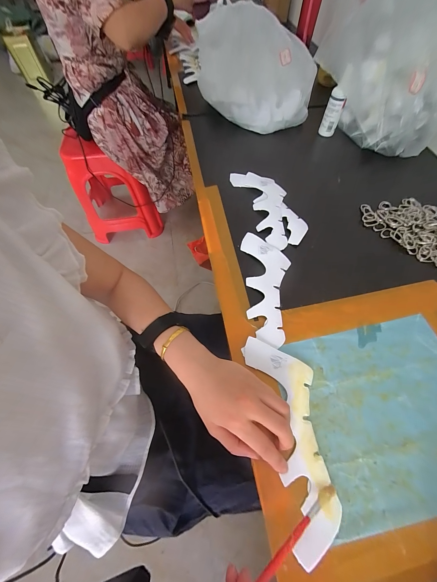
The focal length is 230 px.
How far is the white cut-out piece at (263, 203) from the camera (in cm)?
45.3
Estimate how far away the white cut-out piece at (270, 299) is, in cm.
36.7
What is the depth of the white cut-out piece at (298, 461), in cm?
27.2
